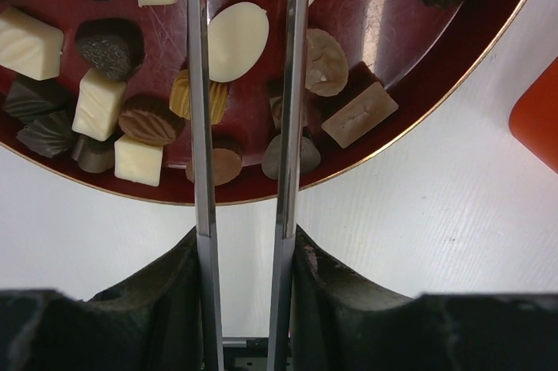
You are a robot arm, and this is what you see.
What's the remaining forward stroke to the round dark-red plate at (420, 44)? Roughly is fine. 8 centimeters
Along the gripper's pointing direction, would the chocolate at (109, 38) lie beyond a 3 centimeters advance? yes
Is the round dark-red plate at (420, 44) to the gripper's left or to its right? right
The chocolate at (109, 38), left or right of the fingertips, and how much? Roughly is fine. 6 centimeters to the left
